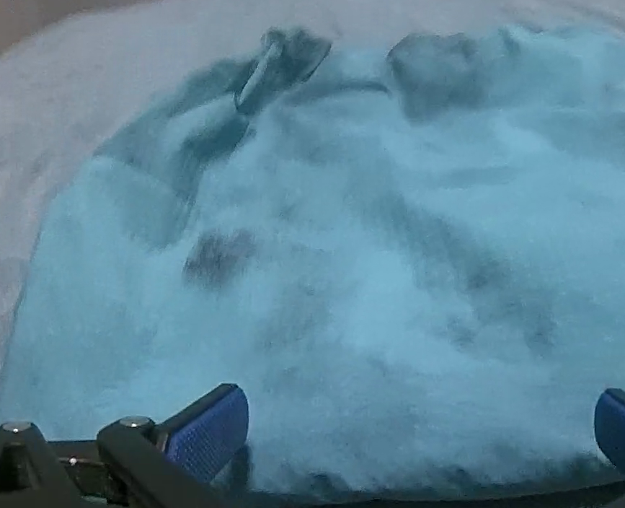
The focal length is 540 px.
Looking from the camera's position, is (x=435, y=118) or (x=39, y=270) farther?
(x=435, y=118)

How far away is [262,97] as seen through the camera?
0.344 meters

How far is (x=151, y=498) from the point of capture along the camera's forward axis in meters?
0.078

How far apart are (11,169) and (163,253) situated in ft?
1.000

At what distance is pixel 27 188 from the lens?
422 mm

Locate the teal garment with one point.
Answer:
[406,244]

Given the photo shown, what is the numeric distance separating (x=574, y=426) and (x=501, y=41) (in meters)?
0.288

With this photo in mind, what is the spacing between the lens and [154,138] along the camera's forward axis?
302 mm

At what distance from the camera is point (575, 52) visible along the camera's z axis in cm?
33.3

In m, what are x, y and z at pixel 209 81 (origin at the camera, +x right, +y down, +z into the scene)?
(-0.069, -0.109, 0.333)

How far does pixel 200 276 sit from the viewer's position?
0.248 m

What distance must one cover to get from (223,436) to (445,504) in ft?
0.295

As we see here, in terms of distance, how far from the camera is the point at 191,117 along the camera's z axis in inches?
12.30

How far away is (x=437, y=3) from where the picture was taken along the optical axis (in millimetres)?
726

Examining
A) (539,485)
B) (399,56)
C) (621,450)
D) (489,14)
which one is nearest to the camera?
(621,450)

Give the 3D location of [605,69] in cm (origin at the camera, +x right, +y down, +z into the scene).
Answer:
(19.8, -13.2, 32.1)

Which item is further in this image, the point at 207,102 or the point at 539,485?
the point at 207,102

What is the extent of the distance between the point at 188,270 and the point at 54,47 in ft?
2.851
